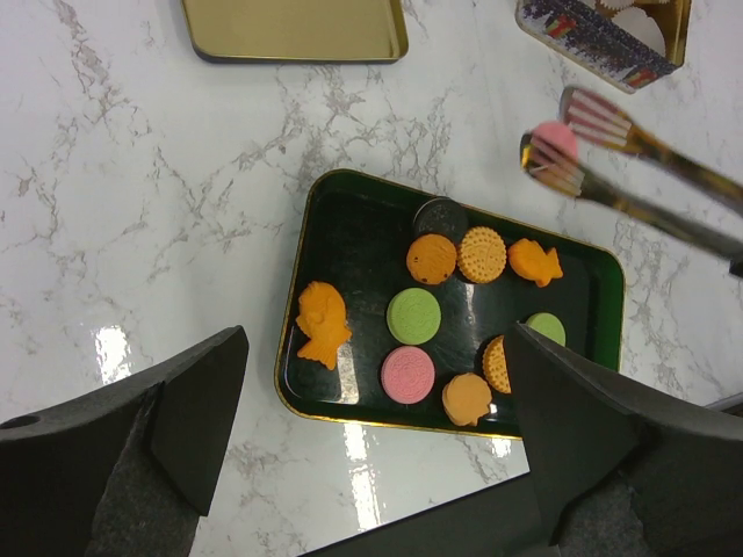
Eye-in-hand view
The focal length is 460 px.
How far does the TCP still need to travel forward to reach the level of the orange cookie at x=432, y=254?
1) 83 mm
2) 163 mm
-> 2
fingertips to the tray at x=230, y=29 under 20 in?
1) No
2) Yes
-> 2
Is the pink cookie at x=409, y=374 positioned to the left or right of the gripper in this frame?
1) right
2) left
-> 1
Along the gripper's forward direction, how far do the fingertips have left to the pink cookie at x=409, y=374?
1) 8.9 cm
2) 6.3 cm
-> 1
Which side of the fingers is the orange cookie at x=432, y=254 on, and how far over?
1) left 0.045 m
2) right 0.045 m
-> 2
